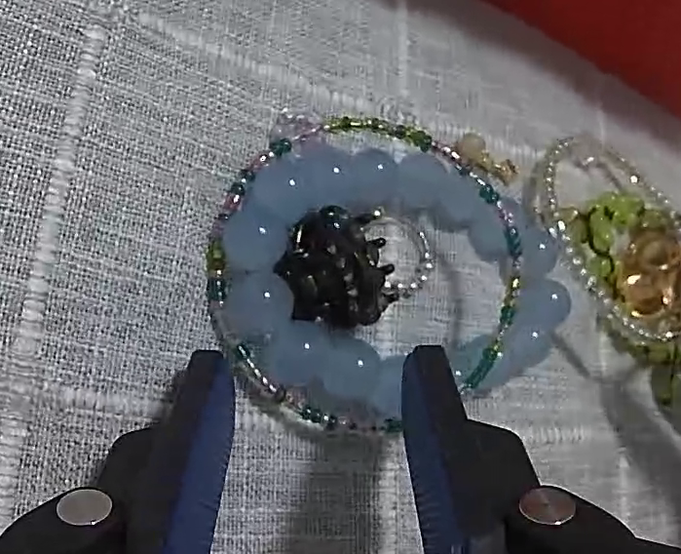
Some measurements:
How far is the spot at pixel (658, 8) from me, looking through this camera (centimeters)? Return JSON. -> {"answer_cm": 18.8}
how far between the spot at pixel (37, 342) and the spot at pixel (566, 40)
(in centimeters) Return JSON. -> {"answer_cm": 17.9}
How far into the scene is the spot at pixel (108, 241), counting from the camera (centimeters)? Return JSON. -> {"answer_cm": 12.4}
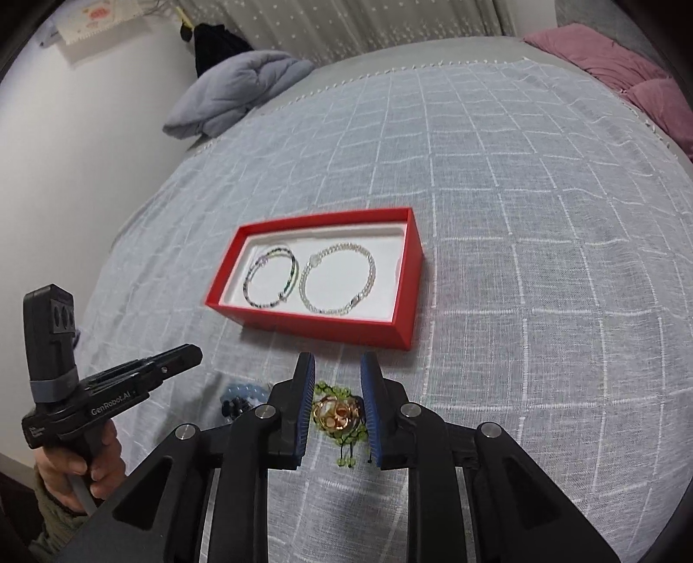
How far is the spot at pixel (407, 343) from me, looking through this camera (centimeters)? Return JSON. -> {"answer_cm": 19.1}
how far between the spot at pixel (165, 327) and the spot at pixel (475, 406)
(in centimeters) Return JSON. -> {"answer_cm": 41.5}
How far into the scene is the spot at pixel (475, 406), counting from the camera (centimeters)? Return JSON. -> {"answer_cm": 15.7}
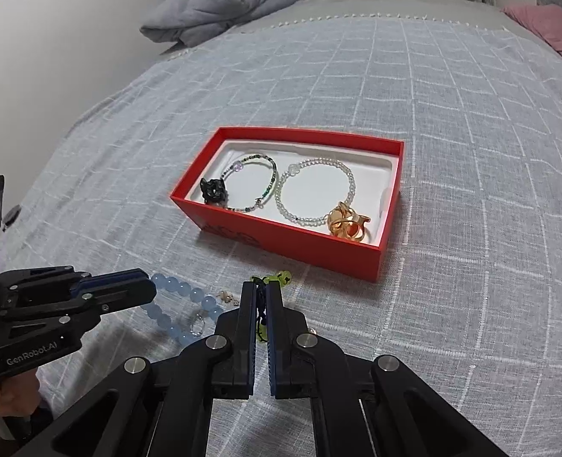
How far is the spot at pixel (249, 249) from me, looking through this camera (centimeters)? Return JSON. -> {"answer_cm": 24.1}
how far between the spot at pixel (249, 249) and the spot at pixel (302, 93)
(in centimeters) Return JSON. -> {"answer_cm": 26.8}
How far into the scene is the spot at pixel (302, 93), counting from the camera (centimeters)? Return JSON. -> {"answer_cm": 36.9}
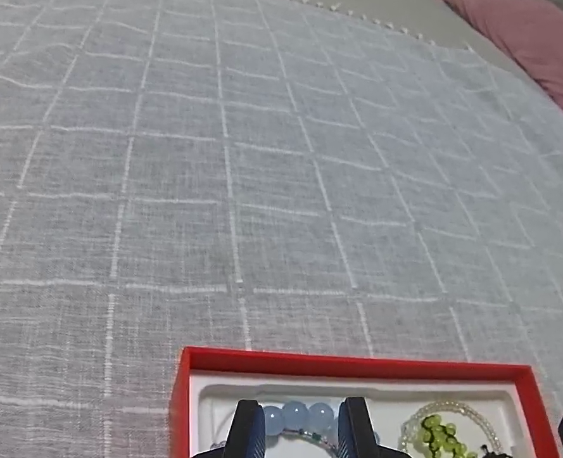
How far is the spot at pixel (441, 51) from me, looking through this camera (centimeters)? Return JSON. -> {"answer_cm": 65.3}
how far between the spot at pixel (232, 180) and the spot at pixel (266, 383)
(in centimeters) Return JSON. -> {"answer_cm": 16.5}
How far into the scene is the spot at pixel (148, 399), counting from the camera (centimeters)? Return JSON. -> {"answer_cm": 19.2}
